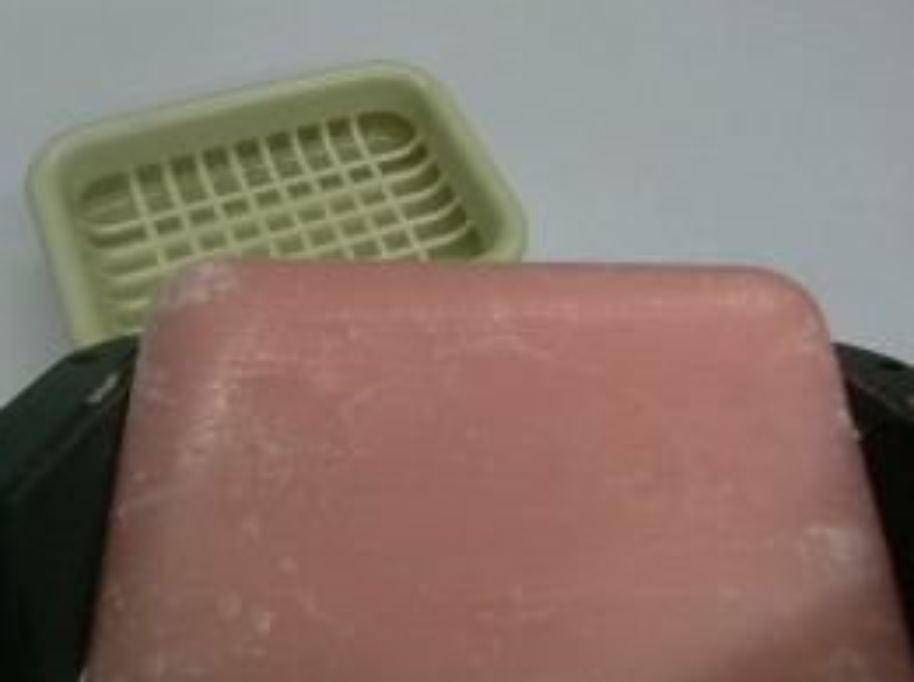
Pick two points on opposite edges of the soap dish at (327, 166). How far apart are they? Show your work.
True span ≈ 12.2 cm
Edges: (42, 241), (485, 152)
Apparent span = √((485 - 42)² + (241 - 152)²) = 452 px
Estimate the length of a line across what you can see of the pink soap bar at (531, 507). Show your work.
True span ≈ 6.8 cm
Edges: (115, 502), (872, 512)
Apparent span = √((872 - 115)² + (512 - 502)²) = 757 px
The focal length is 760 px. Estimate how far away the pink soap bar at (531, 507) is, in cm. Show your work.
Depth = focal length × true span / apparent span = 760 × 6.8 / 757 = 6.8 cm
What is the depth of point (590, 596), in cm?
6.3
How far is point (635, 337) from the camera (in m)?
0.072
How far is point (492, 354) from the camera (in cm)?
7.1
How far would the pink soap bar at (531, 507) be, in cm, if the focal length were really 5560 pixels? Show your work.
Depth = focal length × true span / apparent span = 5560 × 6.8 / 757 = 49.9 cm
